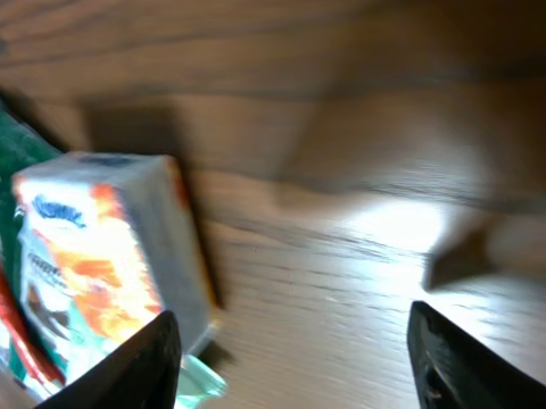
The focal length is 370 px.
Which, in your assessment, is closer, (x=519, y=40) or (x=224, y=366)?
(x=519, y=40)

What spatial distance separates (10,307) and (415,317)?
254 mm

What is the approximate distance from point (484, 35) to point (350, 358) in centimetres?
10.6

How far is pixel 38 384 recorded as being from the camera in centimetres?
28.7

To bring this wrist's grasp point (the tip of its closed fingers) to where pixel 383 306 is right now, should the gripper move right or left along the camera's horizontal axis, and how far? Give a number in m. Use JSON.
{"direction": "right", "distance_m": 0.031}

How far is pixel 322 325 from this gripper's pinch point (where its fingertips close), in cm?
3.8

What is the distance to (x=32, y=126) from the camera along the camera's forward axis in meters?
0.163

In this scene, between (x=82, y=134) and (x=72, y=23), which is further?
(x=82, y=134)

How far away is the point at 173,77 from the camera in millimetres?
112

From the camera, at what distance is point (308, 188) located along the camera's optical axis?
105mm

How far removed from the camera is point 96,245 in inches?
4.70

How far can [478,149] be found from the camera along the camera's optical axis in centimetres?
7.9

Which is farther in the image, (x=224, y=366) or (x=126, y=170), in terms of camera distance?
(x=224, y=366)

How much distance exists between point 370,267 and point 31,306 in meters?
0.213

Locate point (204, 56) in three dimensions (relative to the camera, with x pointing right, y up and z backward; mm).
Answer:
(-19, 41, -103)

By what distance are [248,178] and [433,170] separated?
54 mm

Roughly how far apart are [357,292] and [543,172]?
60 mm

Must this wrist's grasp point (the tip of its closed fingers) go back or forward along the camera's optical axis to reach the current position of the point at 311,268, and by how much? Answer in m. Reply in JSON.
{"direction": "forward", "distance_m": 0.024}

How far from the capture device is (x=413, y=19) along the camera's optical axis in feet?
0.243

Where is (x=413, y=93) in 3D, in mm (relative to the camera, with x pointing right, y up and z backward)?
(31, 24, -80)

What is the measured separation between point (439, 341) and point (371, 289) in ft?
0.116

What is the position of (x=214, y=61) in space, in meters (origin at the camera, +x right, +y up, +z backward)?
(-0.016, 0.039, -0.102)

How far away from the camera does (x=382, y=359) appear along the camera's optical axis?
0.122 meters

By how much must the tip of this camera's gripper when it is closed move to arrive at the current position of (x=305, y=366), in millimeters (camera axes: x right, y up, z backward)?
(10, -29, -49)

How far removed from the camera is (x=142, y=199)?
0.112 metres

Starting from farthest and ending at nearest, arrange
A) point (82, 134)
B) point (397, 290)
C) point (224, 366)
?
point (224, 366)
point (82, 134)
point (397, 290)

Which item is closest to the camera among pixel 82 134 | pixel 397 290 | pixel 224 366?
pixel 397 290
